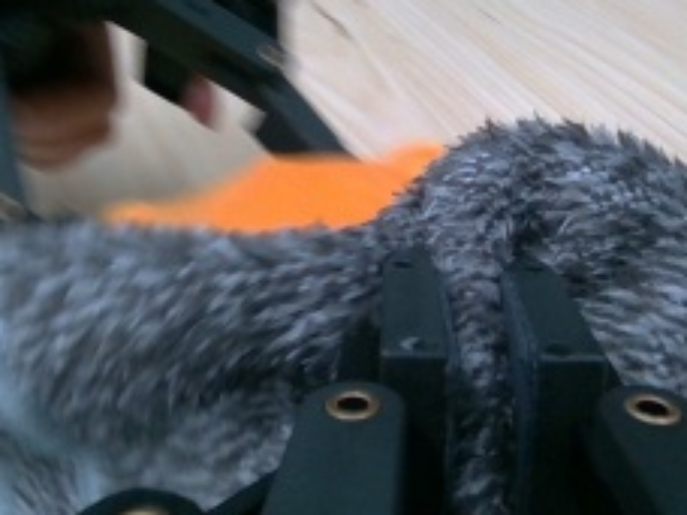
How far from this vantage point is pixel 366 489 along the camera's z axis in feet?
0.187

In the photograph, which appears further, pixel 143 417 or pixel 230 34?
pixel 230 34

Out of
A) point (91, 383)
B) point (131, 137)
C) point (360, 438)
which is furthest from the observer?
point (131, 137)

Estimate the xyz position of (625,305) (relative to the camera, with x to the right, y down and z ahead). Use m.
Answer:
(0.041, 0.007, 0.093)

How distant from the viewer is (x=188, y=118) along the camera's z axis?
0.334 meters

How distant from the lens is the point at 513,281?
0.294 ft

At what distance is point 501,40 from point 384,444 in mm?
340

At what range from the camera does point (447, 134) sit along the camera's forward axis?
30.8cm

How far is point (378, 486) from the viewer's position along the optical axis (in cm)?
5.7

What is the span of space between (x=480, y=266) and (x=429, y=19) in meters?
0.321

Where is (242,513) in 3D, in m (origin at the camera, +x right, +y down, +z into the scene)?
(-0.010, 0.026, 0.067)

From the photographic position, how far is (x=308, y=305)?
9.0 cm

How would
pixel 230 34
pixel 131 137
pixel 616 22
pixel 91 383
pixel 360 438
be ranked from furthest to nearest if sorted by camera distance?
1. pixel 616 22
2. pixel 131 137
3. pixel 230 34
4. pixel 91 383
5. pixel 360 438

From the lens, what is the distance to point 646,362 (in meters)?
0.088

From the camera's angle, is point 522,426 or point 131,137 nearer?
point 522,426

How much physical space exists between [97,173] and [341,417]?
273 mm

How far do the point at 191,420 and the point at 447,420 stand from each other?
34 mm

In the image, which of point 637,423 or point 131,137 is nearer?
point 637,423

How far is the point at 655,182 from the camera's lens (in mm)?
96

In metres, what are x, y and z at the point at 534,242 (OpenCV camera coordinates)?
(0.030, -0.002, 0.100)

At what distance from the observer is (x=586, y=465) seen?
0.228 feet

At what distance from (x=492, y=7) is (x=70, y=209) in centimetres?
26.2

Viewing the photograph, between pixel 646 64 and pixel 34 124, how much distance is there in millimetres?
294
